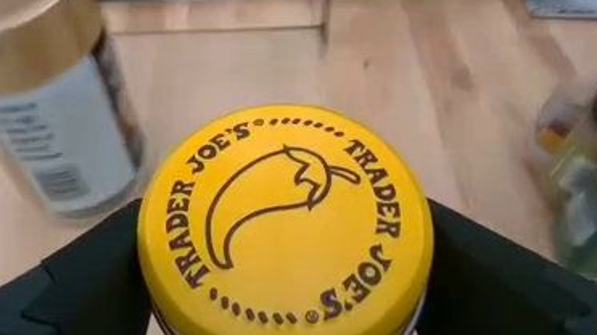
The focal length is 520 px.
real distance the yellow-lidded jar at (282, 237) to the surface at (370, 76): 0.415 m.
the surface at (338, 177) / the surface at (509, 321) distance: 0.032 m.
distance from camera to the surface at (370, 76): 0.480 m.
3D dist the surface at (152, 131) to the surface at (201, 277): 0.188 m.
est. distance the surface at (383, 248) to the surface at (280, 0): 0.495 m.
